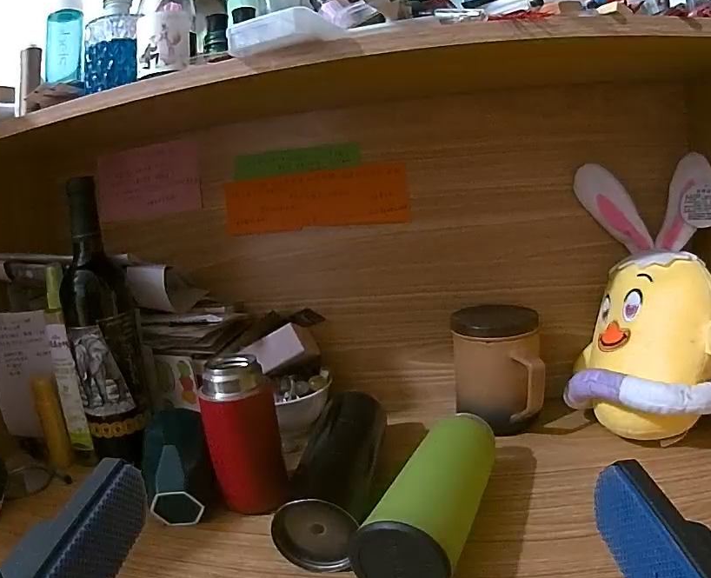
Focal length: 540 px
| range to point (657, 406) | 38.2 centimeters |
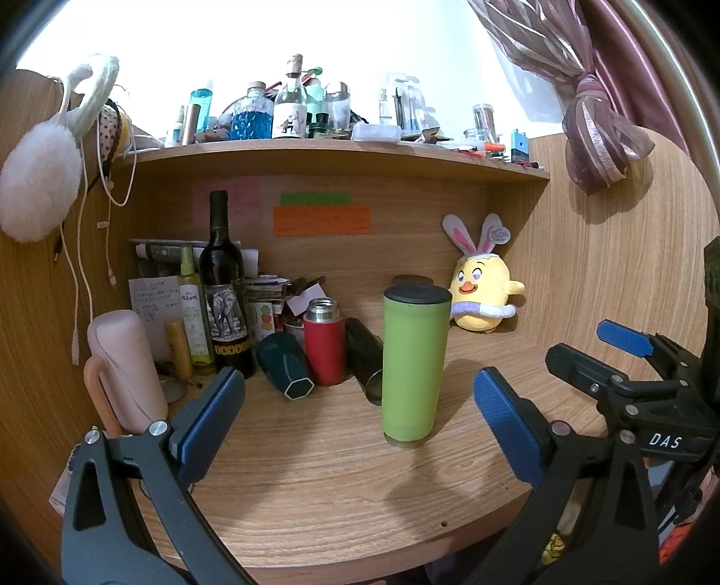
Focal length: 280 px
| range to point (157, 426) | 6.3 centimeters |
